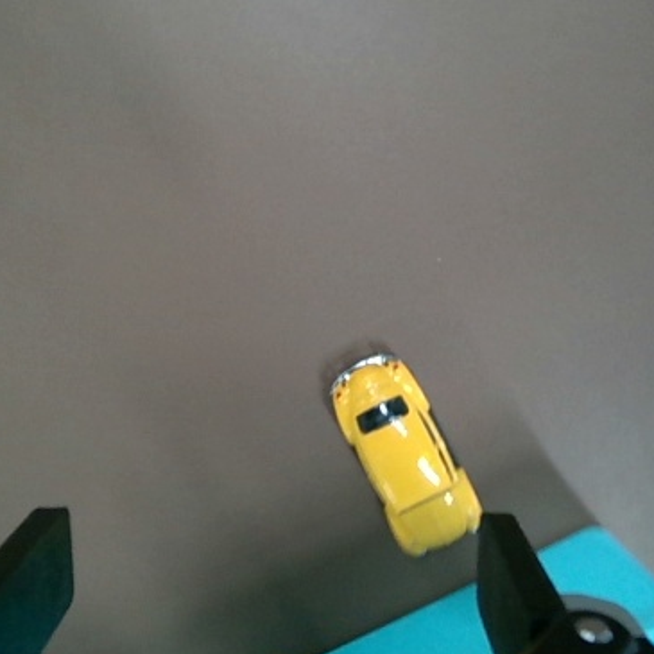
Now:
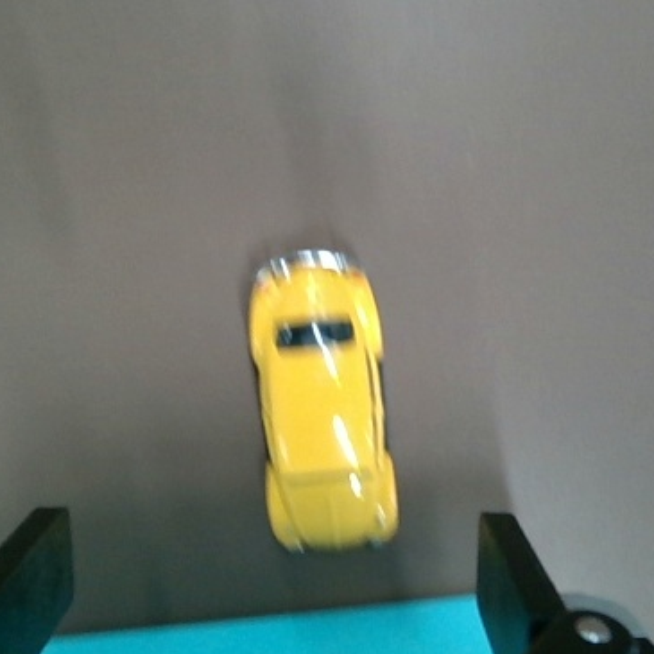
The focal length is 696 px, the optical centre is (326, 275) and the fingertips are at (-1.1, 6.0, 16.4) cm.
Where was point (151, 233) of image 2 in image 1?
[254, 387]
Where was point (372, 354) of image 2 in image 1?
[422, 410]
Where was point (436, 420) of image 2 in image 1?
[483, 434]
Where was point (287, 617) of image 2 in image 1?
[437, 602]
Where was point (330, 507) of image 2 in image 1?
[435, 519]
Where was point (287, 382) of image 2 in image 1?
[376, 450]
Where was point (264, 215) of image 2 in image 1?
[321, 347]
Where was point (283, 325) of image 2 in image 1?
[360, 416]
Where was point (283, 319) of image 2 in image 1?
[359, 412]
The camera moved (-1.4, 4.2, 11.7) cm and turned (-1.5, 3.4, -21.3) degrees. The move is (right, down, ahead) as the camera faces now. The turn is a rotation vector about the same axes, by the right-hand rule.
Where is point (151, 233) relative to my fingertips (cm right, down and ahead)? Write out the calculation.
Match in image 1: (254, 387)
Lens distortion: small
Corrected for the turn = (254, 387) rotated by (1.5, -3.4, 21.3) degrees = (180, 328)
Shift in y = 328 - 233 = 95 px
Pixels from centre = 328 - 275 = 53 px
Depth = (focal length × move down - pixels from centre × move ahead) / shift = (696 × 4.2 - 53 × 11.7) / 95 = (2923.2 - 620.1) / 95 = 2303.1 / 95 = 24.2 cm
Right of the camera = (x - centre x) × depth / focal length = (151 - 326) × 24.2 / 696 = -6.1 cm
Down from the camera = (y - centre y) × depth / focal length = (233 - 275) × 24.2 / 696 = -1.5 cm
Offset = (right, down, depth) - fingertips = (-6.1, -1.5, 24.2) - (-1.1, 6.0, 16.4) = (-5.0, -7.5, 7.8) cm
Is that point where the fingertips would close? no
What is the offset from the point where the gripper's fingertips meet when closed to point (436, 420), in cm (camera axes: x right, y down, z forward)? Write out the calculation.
Match in image 1: (483, 434)
Lens distortion: small
Corrected for the turn = (483, 434) rotated by (1.5, -3.4, 21.3) degrees = (376, 452)
Shift in x = 376 - 436 = -60 px
Pixels from centre = 376 - 326 = 50 px
Depth = (focal length × move right - pixels from centre × move ahead) / shift = (696 × (-1.4) - 50 × 11.7) / (-60) = (-974.4 - 585) / (-60) = -1559.4 / (-60) = 26.0 cm
Right of the camera = (x - centre x) × depth / focal length = (436 - 326) × 26.0 / 696 = 4.1 cm
Down from the camera = (y - centre y) × depth / focal length = (420 - 275) × 26.0 / 696 = 5.4 cm
Offset = (right, down, depth) - fingertips = (4.1, 5.4, 26.0) - (-1.1, 6.0, 16.4) = (5.2, -0.6, 9.6) cm
Is that point where the fingertips would close? no
